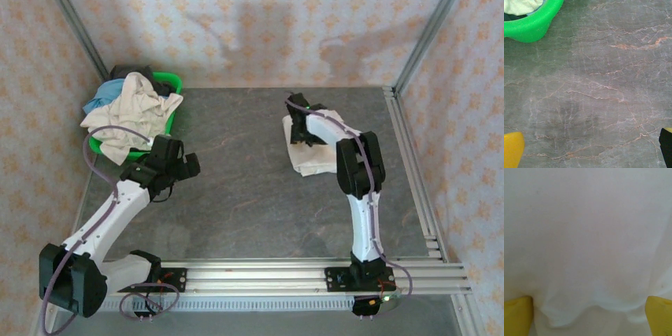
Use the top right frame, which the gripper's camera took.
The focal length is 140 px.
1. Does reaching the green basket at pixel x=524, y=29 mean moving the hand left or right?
left
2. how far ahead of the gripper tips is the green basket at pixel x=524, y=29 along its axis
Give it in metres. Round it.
roughly 0.08 metres
